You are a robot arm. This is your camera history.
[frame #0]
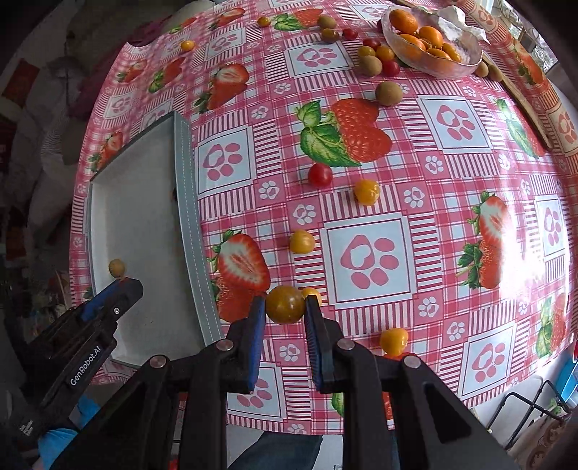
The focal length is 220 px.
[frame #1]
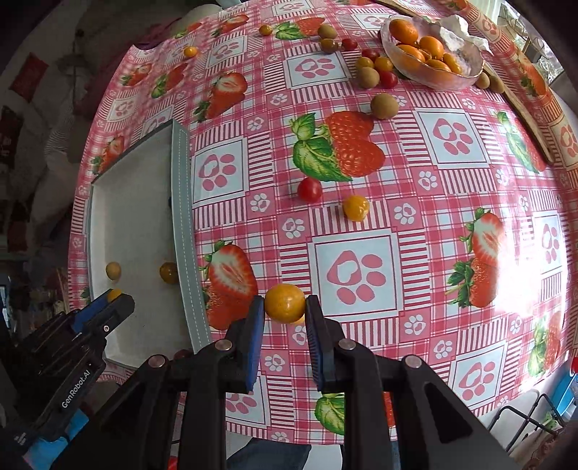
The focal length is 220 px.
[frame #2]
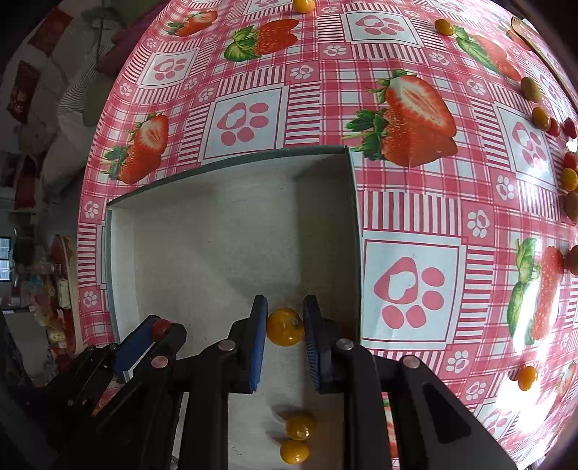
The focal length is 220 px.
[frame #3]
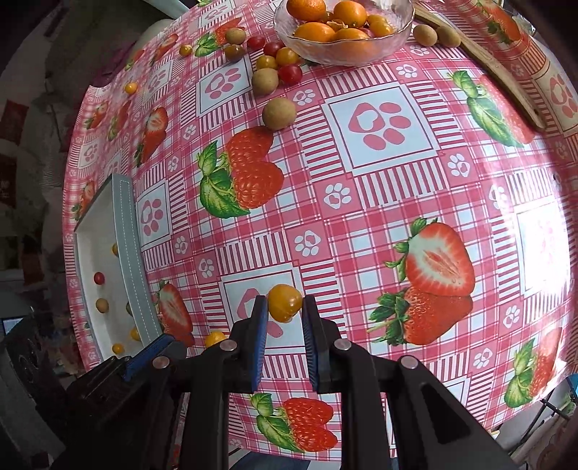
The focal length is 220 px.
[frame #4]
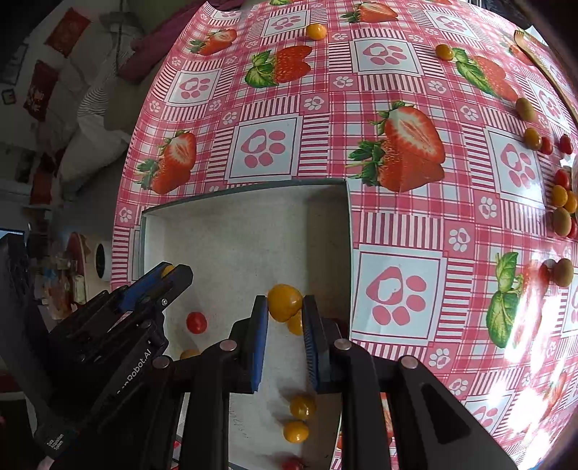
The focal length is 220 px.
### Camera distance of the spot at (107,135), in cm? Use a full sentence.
The z-distance from the camera to the spot at (107,135) is 80.4 cm.

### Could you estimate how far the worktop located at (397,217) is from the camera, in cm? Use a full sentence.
From the viewpoint of this photo, the worktop located at (397,217) is 15.1 cm away.

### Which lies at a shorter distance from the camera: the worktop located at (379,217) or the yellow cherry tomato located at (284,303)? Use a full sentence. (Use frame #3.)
The nearer to the camera, of the worktop located at (379,217) and the yellow cherry tomato located at (284,303), is the yellow cherry tomato.

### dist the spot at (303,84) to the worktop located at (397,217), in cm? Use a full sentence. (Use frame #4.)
Going straight from the spot at (303,84) to the worktop located at (397,217) covers 16.6 cm.

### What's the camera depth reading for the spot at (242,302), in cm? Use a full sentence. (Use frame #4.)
The camera sees the spot at (242,302) at a depth of 19.0 cm.

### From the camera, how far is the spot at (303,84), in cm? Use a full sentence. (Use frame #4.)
In camera coordinates, the spot at (303,84) has a depth of 18.8 cm.

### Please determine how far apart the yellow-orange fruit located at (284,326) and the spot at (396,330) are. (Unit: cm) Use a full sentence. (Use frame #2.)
Measured in 3D, the distance from the yellow-orange fruit located at (284,326) to the spot at (396,330) is 7.1 cm.

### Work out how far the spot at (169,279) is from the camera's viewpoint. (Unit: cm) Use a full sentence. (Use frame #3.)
The spot at (169,279) appears at a camera distance of 22.0 cm.

